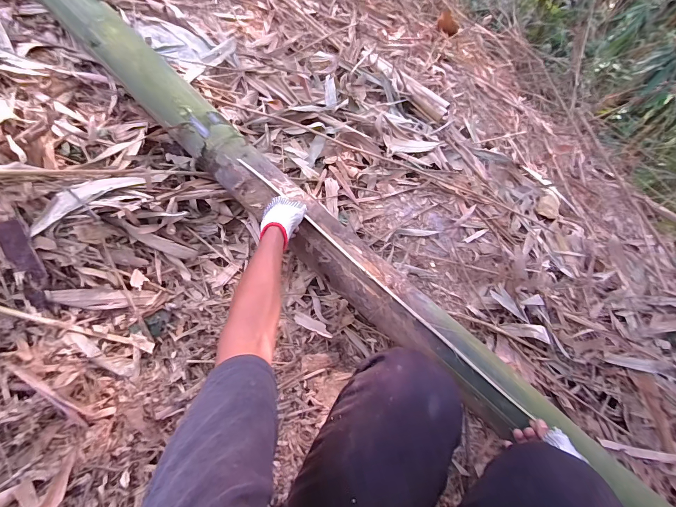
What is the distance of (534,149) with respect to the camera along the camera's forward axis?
143.3cm

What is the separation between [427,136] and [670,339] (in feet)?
2.756

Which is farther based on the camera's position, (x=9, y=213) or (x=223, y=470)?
(x=9, y=213)

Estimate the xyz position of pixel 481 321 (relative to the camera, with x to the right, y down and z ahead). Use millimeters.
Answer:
(352, 168, 801)

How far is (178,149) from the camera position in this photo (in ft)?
2.710

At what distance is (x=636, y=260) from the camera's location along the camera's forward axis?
50.68 inches

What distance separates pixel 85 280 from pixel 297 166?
1.791 ft

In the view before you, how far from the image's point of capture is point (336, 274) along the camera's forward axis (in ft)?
2.184

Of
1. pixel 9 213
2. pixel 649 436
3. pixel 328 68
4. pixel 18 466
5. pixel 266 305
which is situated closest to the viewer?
pixel 266 305

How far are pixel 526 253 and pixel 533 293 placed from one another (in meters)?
0.106

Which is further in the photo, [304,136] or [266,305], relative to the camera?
[304,136]

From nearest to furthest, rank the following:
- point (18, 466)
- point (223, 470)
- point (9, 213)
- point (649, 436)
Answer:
point (223, 470) → point (18, 466) → point (9, 213) → point (649, 436)

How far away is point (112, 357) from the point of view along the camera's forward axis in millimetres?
635

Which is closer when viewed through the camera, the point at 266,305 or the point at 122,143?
the point at 266,305

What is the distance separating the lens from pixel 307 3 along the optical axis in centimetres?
128.9

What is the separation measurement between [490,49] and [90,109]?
2.032 m

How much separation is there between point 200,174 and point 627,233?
174.0cm

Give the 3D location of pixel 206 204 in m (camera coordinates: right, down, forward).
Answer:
(-0.318, -0.119, 0.788)

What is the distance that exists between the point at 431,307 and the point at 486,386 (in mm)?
170

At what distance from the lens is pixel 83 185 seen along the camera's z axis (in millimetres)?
651

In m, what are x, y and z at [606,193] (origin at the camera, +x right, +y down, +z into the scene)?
(1.295, -0.290, 1.574)

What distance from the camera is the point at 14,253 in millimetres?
597

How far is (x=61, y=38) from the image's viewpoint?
0.870 m
